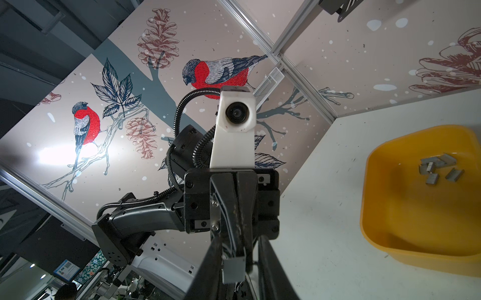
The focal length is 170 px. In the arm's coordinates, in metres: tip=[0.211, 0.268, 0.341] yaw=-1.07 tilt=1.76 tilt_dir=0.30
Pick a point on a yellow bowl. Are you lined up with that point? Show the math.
Yellow bowl: pixel (416, 228)
Spot straight below the gripper: (247, 252)
Offset right in the image ≈ 0.138 m
Offset up in the image ≈ 0.186 m
Image right, in the arm's axes = (cos(yaw), sin(yaw)) = (cos(-1.07), sin(-1.07)) = (0.480, -0.877)
Image up, in the arm's axes = (-sin(yaw), cos(yaw)) = (0.877, 0.480)
Move = offset right * image right + offset up * image up = 0.138 * (0.480, -0.877) + 0.186 * (0.877, 0.480) = (0.229, -0.032) m
New position = tip + move = (0.211, 0.268) + (0.229, -0.032) = (0.440, 0.236) m
Length of the move = sqrt(0.229^2 + (-0.032)^2) = 0.231 m
Lined up (within 0.02 m)? 0.231 >= 0.02, so no
